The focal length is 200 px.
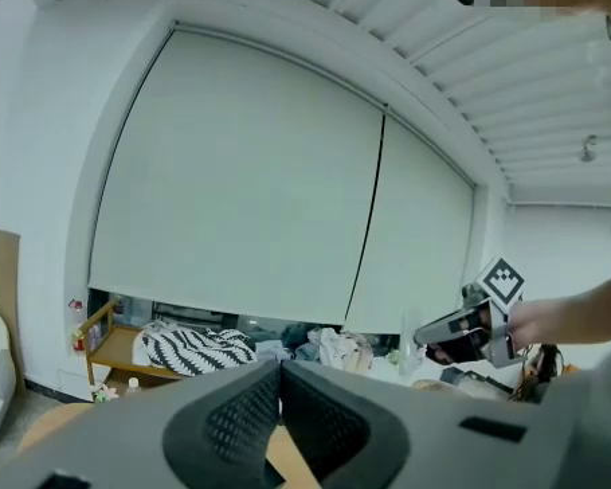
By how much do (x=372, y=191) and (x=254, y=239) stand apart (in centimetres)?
99.3

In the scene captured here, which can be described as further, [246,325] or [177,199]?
[246,325]

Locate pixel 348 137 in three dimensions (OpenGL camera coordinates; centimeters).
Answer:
(33.3, 80.8, -146.0)

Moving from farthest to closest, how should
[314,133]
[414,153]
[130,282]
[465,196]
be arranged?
[465,196] > [414,153] > [314,133] > [130,282]

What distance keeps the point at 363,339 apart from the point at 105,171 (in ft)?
6.80

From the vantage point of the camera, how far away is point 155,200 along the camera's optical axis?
951 millimetres

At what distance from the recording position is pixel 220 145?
3.579ft

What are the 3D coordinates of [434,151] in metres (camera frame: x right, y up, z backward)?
(1.388, 1.013, -1.947)

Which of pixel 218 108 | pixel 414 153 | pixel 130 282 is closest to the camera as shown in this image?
pixel 130 282

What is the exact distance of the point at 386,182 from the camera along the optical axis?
1631mm

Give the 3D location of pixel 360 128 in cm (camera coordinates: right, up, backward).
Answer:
(44.6, 92.3, -150.7)

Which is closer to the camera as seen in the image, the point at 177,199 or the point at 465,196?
the point at 177,199

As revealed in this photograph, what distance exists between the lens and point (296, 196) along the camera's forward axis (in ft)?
4.27

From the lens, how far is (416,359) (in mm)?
287

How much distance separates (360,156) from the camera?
4.956ft

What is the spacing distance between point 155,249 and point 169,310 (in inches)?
32.45

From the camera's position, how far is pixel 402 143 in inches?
67.69

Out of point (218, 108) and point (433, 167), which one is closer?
point (218, 108)

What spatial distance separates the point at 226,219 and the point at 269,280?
45.7cm

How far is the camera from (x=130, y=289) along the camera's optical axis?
0.90m

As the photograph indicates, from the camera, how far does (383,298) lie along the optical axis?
1681 millimetres

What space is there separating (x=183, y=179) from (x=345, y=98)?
1349 millimetres

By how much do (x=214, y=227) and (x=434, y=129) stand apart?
2.22m
